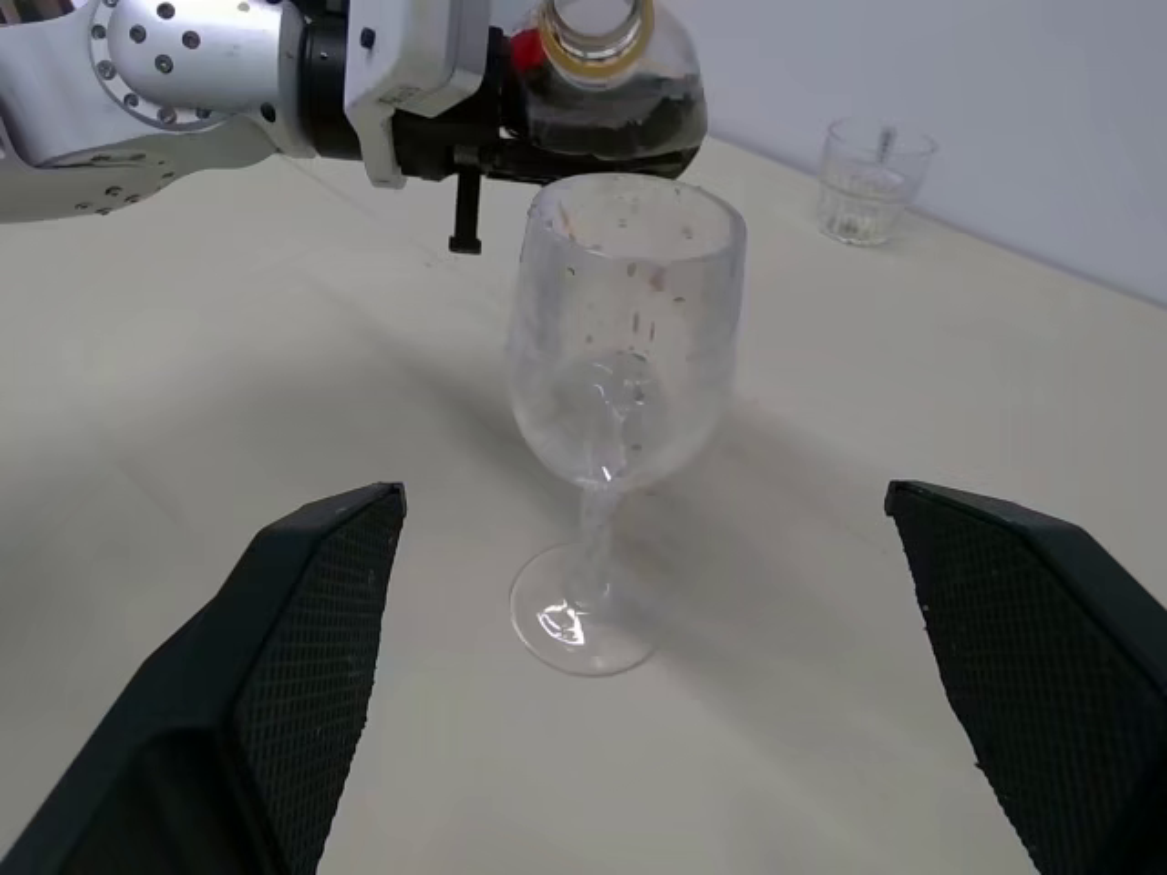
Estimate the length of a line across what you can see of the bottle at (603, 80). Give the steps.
Real size ≈ 6.0 cm
Edges: (515, 80), (701, 80)
Apparent size = 701 − 515 = 186 px
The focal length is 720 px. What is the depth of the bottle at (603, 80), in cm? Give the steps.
Distance from the camera = focal length × real size ÷ apparent size = 720 × 6.0 ÷ 186 = 23.2 cm
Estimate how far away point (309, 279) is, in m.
0.47
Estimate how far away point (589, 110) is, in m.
0.23
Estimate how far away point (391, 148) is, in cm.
25.0
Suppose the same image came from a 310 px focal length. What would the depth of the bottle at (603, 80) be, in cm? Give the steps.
Distance from the camera = focal length × real size ÷ apparent size = 310 × 6.0 ÷ 186 = 10.0 cm
